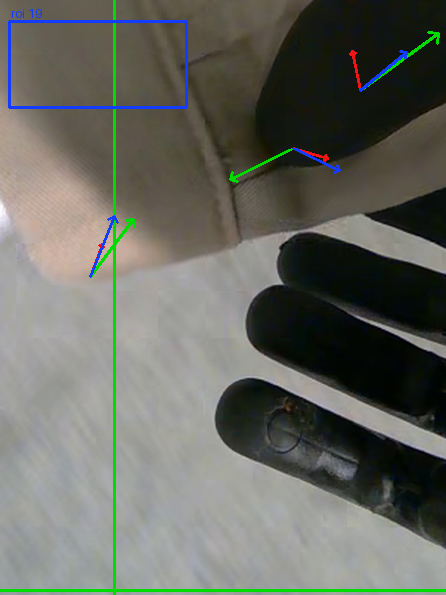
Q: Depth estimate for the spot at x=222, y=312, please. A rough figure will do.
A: 56 centimeters
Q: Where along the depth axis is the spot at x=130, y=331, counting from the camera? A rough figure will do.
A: 56 centimeters
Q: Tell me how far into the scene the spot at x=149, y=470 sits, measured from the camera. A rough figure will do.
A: 55 centimeters
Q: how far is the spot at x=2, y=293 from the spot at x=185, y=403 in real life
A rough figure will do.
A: 20 centimeters
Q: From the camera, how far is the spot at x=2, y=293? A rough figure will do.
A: 56 centimeters
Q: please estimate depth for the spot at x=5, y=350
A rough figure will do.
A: 56 centimeters
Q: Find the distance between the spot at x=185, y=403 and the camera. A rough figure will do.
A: 55 centimeters
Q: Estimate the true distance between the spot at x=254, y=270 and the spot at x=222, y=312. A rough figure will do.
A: 5 centimeters
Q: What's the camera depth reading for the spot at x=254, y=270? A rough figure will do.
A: 57 centimeters
